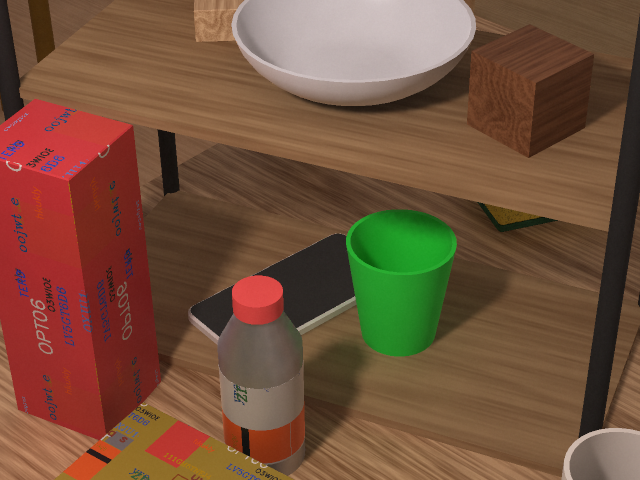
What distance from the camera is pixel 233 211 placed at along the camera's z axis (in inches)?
42.18

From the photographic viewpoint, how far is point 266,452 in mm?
831

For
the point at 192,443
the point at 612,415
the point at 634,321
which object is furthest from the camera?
the point at 634,321

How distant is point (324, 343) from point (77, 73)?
9.94 inches

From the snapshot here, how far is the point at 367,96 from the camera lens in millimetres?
784

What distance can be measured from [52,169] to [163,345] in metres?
0.219

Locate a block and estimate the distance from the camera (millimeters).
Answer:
(529,89), 752 millimeters

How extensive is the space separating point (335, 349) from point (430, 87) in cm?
20.5

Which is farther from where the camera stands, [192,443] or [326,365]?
[326,365]

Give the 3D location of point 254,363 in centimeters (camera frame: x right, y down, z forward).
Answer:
(-3.9, 7.3, 79.0)

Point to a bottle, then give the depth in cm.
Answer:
(262, 377), 79.4 cm

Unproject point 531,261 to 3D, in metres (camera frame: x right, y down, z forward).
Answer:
(0.161, 0.016, 1.026)

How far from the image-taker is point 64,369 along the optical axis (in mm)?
851

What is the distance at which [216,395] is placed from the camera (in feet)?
2.985

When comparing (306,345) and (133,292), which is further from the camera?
(306,345)

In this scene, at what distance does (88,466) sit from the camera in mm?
813

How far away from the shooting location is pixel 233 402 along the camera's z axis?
81.3 cm

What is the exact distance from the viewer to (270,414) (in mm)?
812

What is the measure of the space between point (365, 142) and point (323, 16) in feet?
0.445
